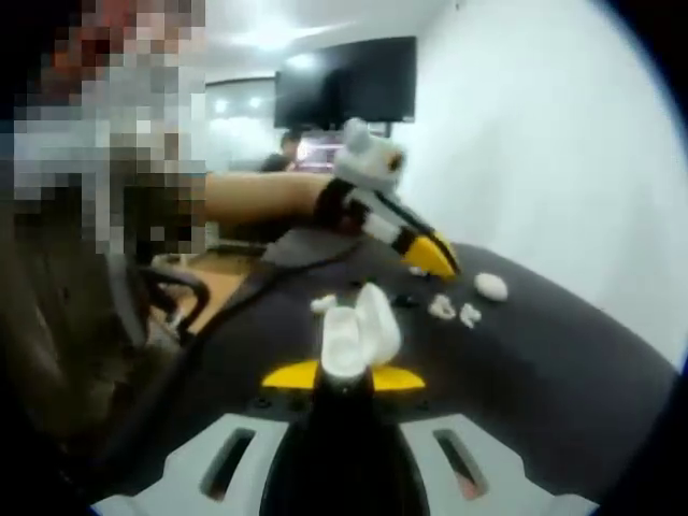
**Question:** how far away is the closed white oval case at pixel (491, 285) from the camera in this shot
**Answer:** 26.6 cm

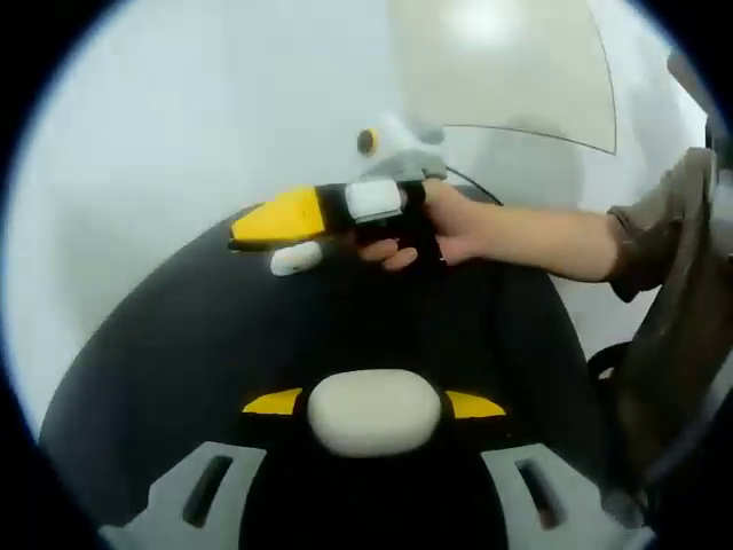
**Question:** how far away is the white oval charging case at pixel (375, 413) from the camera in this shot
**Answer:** 7.8 cm

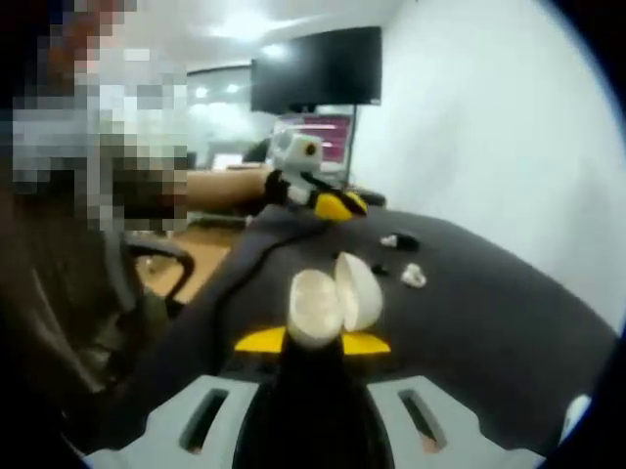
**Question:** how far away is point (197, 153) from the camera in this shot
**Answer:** 234.8 cm

